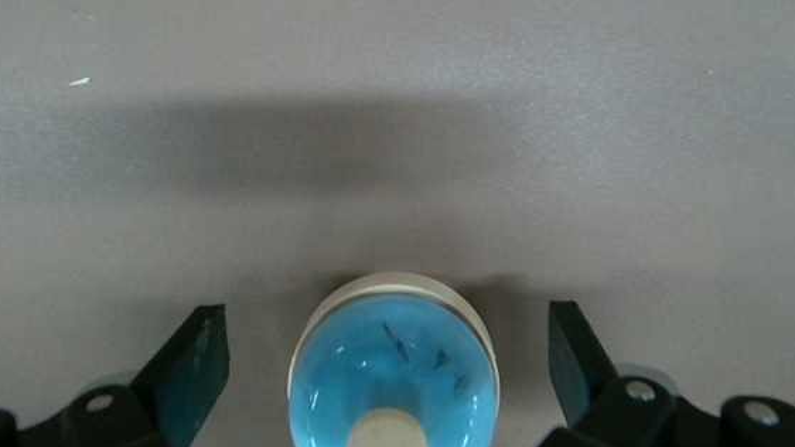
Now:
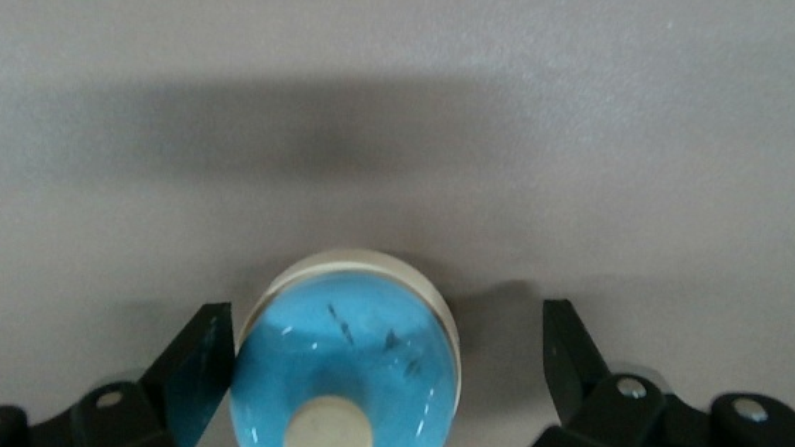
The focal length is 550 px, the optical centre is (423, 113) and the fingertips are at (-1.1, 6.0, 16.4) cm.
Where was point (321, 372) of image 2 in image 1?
[377, 386]
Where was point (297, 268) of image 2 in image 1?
[348, 289]
